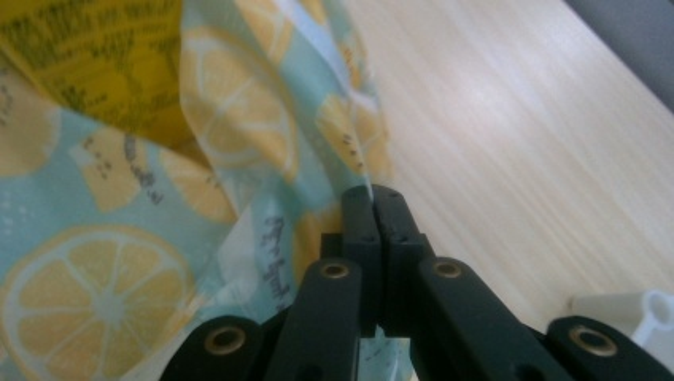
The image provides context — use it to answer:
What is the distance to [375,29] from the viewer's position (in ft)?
0.678

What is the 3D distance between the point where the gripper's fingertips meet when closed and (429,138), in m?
0.095

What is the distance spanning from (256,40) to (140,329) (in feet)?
0.259

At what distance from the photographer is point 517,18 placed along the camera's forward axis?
0.816 feet

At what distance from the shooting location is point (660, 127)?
0.253 meters

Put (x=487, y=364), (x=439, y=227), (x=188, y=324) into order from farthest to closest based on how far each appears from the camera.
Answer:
(x=439, y=227)
(x=188, y=324)
(x=487, y=364)

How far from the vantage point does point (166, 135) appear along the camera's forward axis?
0.119 meters

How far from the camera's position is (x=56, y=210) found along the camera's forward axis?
0.100m

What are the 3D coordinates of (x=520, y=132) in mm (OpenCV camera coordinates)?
(113, -36, 211)

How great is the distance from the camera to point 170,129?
12.2cm

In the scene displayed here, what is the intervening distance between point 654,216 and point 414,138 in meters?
0.172

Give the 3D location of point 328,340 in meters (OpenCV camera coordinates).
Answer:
(-0.001, 0.023, 0.052)

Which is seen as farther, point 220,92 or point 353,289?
point 220,92

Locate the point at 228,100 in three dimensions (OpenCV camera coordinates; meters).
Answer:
(-0.028, -0.023, 0.090)

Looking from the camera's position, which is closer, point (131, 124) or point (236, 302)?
point (236, 302)

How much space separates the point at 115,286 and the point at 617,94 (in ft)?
1.070

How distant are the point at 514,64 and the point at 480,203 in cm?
11.1

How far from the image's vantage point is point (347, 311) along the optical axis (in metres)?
0.058

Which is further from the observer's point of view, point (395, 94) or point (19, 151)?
point (395, 94)

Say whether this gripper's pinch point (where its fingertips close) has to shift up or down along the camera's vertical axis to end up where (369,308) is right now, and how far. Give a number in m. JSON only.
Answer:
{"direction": "down", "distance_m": 0.020}

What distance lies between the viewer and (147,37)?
0.308 feet

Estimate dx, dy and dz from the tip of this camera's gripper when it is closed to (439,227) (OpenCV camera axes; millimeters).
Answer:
(43, 12, 61)

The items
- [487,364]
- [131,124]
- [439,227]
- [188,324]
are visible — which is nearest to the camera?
[487,364]

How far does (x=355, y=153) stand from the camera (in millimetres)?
97

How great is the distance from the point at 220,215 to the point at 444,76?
167mm

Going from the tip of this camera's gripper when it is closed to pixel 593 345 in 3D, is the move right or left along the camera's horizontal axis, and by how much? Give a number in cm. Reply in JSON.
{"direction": "right", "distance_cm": 3.1}

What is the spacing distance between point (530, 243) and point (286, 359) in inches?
6.96
